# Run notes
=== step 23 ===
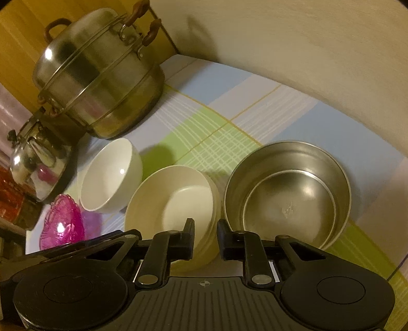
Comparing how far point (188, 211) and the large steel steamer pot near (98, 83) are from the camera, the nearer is point (188, 211).
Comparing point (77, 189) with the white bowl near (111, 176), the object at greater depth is point (77, 189).
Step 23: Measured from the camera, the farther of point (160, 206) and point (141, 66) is point (141, 66).
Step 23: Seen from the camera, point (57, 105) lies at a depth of 32.5 cm.
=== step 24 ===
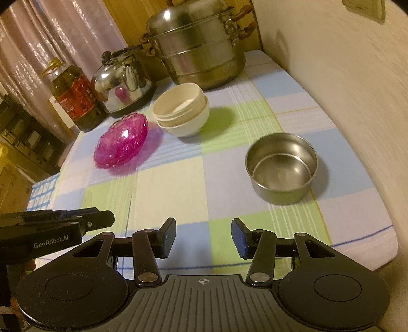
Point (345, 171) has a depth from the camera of 26.3 cm.
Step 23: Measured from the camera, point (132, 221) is 19.1 cm away.
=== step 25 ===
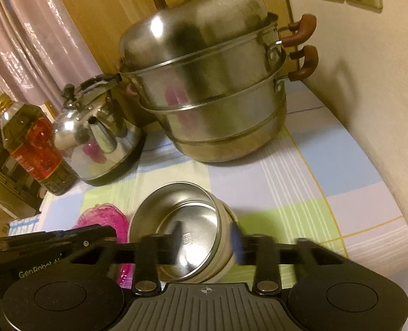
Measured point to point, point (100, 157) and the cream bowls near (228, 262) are 37.5 cm apart.
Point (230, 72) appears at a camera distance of 24.7 cm.
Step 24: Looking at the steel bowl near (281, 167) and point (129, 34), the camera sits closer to the steel bowl near (281, 167).
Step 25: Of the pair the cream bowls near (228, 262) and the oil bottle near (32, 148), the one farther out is the oil bottle.
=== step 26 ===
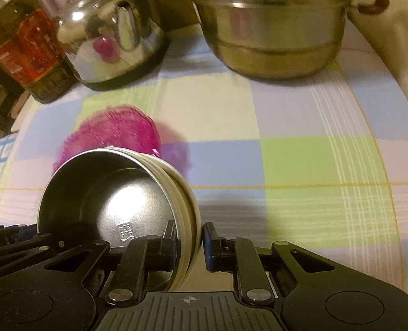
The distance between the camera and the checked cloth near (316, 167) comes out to 27.8 cm.
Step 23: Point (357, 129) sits 19.3 cm from the camera.
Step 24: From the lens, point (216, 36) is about 39.4 cm away.
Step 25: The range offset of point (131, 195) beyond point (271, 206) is 12.2 cm.
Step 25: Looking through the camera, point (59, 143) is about 40.3 cm away.
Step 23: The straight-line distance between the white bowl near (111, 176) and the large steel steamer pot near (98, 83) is 18.3 cm.
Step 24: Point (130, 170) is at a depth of 45.0 cm.
